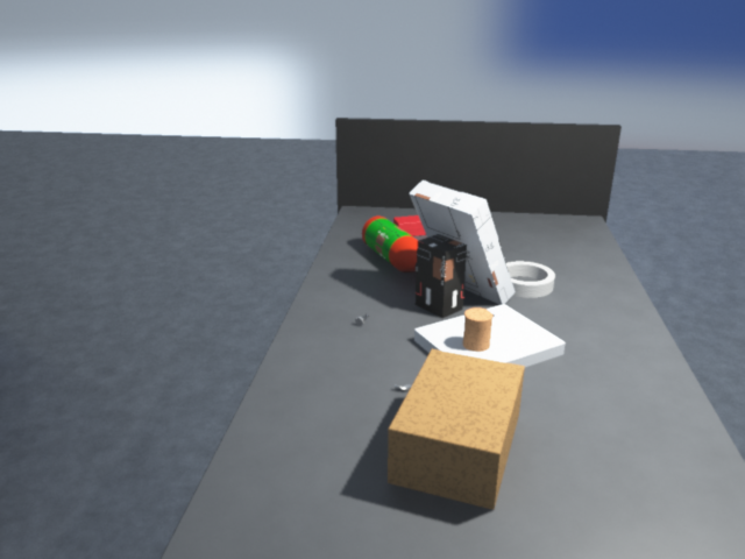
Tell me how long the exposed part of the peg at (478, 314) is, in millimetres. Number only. 49
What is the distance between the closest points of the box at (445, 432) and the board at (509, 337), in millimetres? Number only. 42
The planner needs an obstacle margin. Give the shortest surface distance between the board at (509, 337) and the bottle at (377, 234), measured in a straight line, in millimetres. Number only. 152
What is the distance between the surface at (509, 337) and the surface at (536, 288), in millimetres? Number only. 183
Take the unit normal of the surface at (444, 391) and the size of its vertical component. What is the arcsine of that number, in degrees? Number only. 90
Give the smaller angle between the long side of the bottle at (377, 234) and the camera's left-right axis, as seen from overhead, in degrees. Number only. 65
